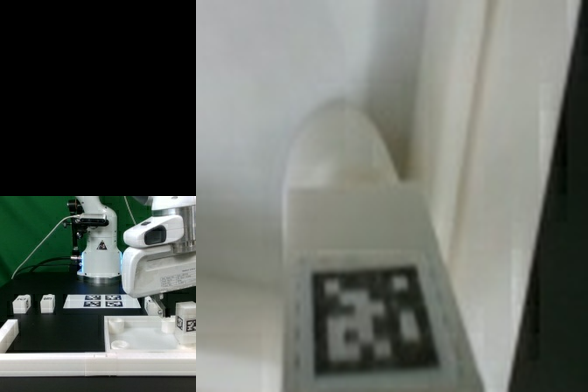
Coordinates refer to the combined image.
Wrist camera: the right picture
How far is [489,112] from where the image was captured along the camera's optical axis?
0.442ft

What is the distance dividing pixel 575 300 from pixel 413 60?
0.07 metres

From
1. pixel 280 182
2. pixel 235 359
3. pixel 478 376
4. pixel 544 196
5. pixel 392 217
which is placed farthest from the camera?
pixel 544 196

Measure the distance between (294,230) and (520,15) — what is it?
6.2 centimetres

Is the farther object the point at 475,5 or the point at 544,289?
the point at 544,289

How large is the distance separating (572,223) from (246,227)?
10.2 centimetres

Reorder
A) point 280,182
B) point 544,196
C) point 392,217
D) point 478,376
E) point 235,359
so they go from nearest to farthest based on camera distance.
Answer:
point 478,376 → point 392,217 → point 235,359 → point 280,182 → point 544,196

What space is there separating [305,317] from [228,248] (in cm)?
7.1

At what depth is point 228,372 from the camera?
131 millimetres

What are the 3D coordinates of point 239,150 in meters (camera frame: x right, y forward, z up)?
(-0.042, 0.149, 0.007)

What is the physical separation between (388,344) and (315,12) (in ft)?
0.25

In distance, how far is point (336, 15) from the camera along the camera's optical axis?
0.15m

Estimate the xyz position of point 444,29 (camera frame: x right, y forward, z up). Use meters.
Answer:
(0.013, 0.139, 0.024)

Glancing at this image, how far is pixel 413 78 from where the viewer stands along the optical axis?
0.16m

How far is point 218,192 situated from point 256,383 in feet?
0.11

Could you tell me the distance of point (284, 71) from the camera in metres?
0.15

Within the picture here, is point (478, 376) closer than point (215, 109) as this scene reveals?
Yes

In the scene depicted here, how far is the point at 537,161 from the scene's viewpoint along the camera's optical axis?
140 mm

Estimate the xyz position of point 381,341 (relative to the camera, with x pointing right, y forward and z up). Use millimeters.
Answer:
(-2, 86, -13)

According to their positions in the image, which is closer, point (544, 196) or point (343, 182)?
point (343, 182)

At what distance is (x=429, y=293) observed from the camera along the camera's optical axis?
0.10m

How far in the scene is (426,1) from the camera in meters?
0.15

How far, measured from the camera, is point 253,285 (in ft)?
0.51
